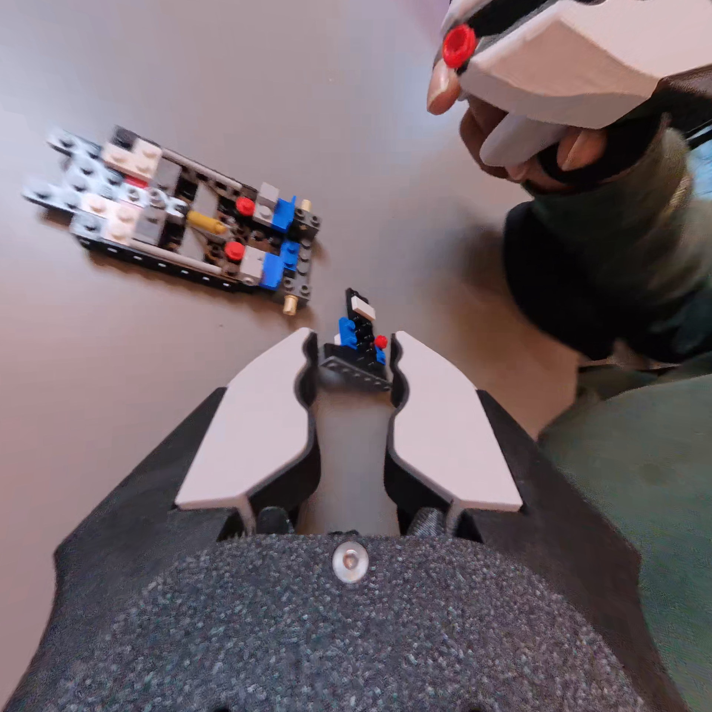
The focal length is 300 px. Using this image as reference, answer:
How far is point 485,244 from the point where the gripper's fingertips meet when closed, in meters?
0.18

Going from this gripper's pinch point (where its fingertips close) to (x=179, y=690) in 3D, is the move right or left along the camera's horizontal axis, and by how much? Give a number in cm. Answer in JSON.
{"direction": "left", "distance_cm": 2.0}

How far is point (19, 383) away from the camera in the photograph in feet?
0.32

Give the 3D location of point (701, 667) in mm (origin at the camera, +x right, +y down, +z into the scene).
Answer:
(147, 133, 127)

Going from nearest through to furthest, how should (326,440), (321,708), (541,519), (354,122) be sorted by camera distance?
(321,708) → (541,519) → (326,440) → (354,122)

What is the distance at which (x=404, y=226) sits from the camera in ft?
0.68

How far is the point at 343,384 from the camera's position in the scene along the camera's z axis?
0.517ft

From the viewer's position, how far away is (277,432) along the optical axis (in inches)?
3.01

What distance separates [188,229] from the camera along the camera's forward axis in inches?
5.07

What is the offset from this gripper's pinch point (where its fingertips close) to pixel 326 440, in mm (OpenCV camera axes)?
(-13, 51, 3)

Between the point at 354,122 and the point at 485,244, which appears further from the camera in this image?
the point at 485,244

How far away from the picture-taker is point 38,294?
10.6cm

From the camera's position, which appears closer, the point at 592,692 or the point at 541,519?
the point at 592,692

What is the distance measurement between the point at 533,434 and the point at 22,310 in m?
0.29

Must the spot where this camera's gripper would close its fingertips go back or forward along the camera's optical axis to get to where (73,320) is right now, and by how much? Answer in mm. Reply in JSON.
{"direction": "back", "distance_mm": 34}

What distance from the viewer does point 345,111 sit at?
0.667 feet

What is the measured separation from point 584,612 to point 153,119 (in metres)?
0.22

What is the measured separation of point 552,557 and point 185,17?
0.27m

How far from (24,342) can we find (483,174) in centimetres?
33.2

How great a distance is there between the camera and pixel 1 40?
0.379 feet

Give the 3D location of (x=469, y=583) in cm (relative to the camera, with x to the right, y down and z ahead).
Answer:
(1.8, 3.6, 4.7)

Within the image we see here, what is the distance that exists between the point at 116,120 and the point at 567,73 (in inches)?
6.72

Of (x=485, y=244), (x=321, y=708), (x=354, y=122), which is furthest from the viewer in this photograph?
(x=485, y=244)

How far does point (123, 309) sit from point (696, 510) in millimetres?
290

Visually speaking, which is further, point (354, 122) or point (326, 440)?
point (354, 122)

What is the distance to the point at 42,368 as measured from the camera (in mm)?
102

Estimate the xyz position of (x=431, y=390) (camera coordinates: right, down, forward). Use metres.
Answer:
(0.023, 0.011, 0.093)
